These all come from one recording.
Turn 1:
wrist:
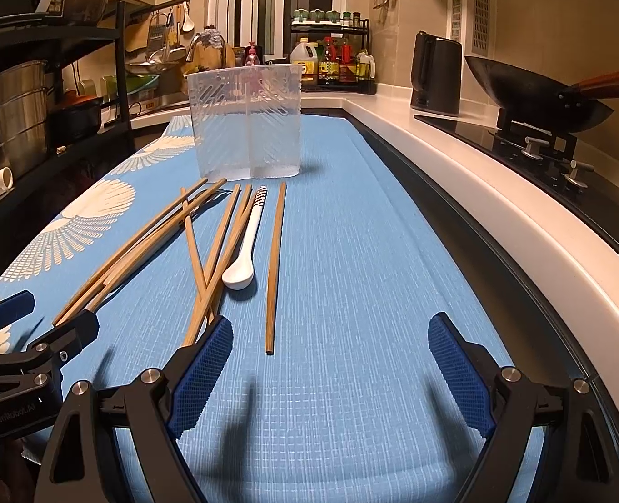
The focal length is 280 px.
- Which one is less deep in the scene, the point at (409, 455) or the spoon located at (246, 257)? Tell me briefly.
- The point at (409, 455), by the look of it.
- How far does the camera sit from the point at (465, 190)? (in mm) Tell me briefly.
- Maybe 250 mm.
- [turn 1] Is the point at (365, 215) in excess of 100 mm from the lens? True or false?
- True.
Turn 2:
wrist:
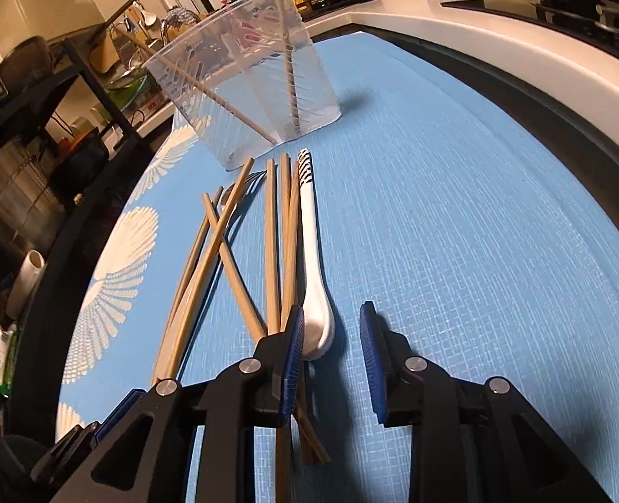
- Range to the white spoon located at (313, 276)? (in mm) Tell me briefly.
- 149 mm.
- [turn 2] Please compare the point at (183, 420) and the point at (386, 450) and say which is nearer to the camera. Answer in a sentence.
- That's the point at (183, 420).
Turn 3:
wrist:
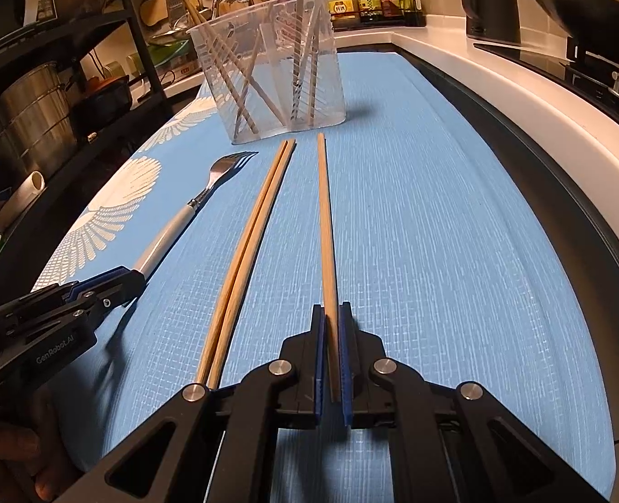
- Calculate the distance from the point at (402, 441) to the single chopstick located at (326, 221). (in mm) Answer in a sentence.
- I'd say 142 mm.
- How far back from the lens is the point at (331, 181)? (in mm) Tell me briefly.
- Around 207 mm.
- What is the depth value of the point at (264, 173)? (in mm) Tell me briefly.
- Approximately 240 mm.
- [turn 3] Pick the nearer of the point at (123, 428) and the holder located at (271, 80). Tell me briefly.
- The point at (123, 428).
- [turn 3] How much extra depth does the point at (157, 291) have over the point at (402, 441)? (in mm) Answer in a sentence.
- I'd say 120 mm.
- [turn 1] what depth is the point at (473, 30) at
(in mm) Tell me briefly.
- Roughly 650 mm from the viewpoint.
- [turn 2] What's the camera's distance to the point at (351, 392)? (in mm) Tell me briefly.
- Maybe 109 mm.
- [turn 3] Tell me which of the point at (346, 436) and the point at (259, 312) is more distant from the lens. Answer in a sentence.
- The point at (259, 312) is the more distant one.
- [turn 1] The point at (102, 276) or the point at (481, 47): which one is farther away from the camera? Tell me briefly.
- Farther: the point at (481, 47)
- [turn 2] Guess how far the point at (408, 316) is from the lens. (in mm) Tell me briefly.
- About 118 mm.
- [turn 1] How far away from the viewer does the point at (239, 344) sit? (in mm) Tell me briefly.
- 157 mm, roughly.
